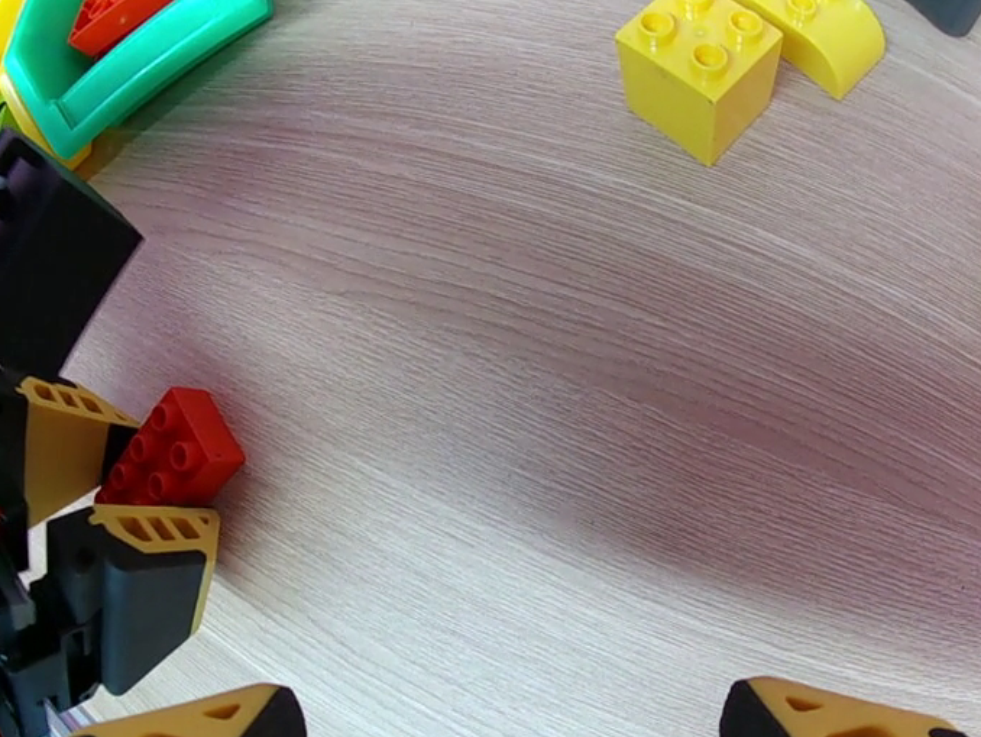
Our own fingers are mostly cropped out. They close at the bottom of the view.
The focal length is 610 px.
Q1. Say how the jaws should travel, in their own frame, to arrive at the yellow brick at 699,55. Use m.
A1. You'd move 0.044 metres right, 0.106 metres up and 0.088 metres forward.

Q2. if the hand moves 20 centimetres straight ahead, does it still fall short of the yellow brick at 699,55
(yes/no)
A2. no

